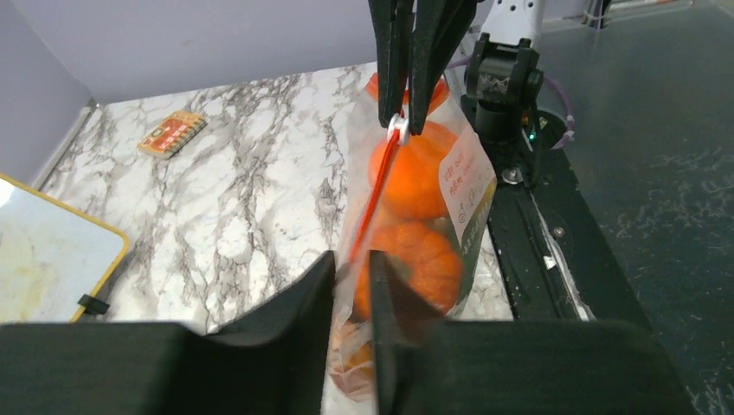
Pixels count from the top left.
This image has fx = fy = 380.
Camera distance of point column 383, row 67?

approximately 17.6 cm

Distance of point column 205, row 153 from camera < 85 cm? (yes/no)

yes

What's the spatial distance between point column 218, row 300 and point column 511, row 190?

approximately 39.5 cm

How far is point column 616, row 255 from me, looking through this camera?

approximately 41.7 cm

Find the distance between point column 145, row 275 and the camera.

approximately 49.2 cm

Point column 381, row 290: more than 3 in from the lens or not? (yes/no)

yes

